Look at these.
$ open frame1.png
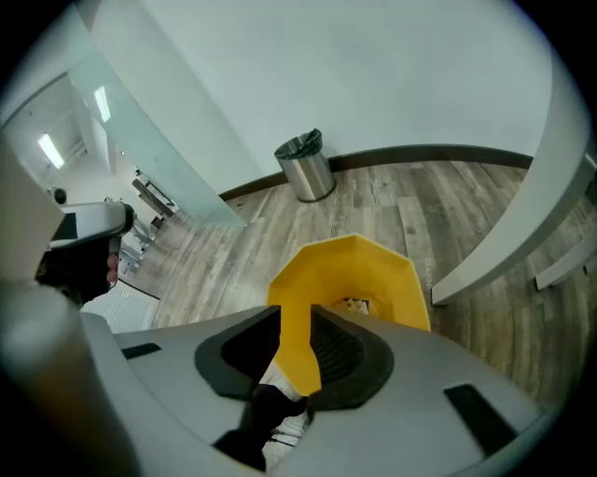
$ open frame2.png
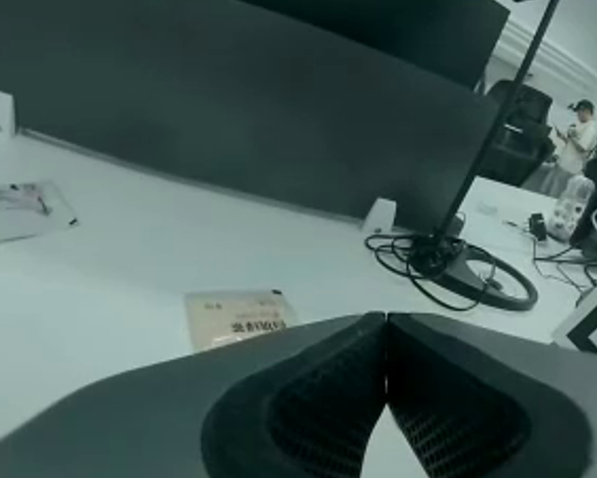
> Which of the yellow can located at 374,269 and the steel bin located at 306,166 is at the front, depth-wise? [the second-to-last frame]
The yellow can
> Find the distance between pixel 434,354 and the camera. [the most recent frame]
Around 3.3 in
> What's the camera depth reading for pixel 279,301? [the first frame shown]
Around 9.5 in
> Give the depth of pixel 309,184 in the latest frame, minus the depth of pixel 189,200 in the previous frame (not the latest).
-17.4 in
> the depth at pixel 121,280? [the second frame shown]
Around 11.1 in
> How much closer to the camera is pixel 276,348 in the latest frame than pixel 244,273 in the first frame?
22.8 in
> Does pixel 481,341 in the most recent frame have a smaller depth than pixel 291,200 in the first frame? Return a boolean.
True
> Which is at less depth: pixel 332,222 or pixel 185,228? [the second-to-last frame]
Pixel 332,222
